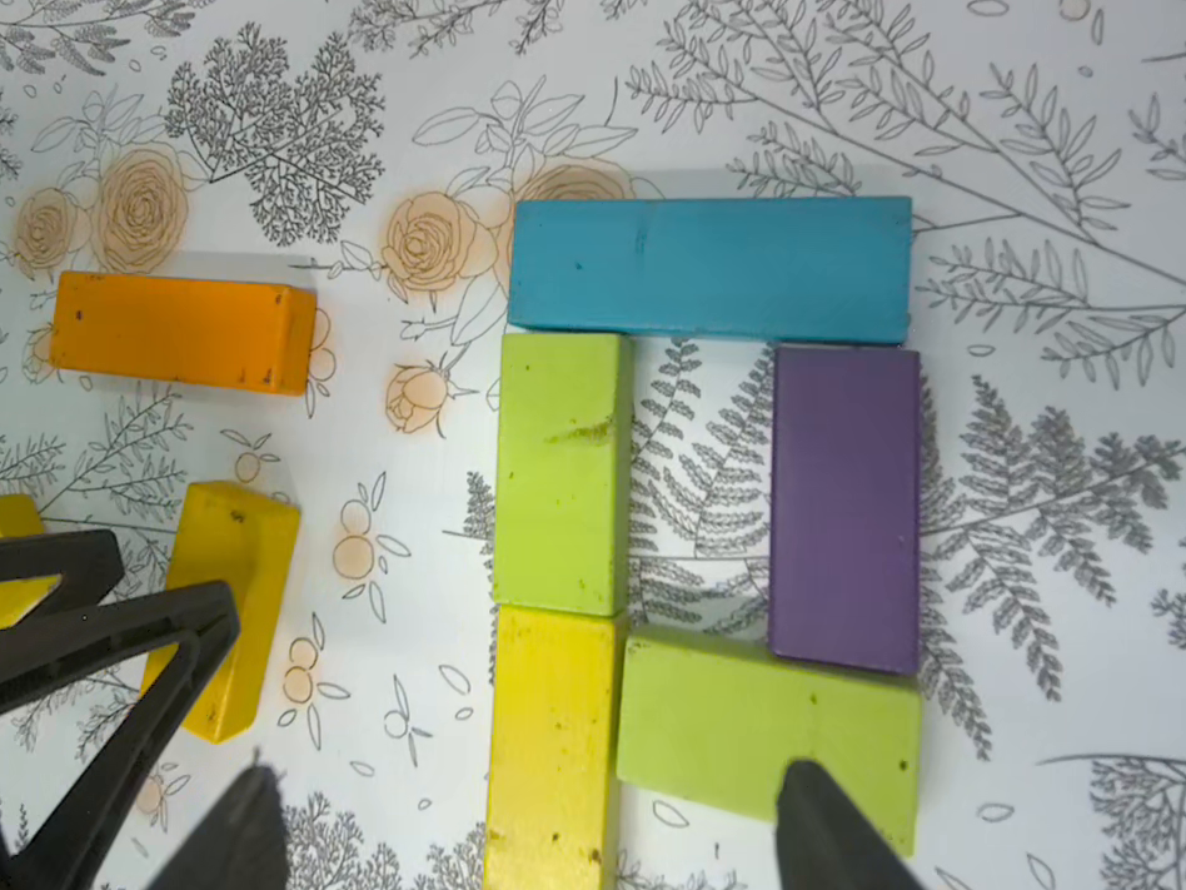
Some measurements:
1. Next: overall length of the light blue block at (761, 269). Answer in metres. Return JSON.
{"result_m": 0.087}
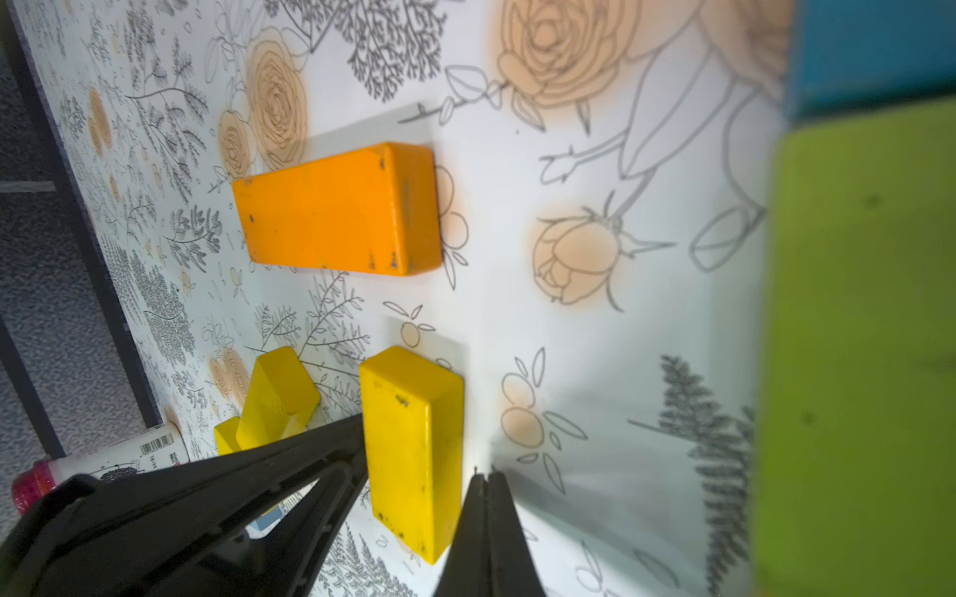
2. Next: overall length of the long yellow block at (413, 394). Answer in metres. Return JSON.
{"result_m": 0.060}
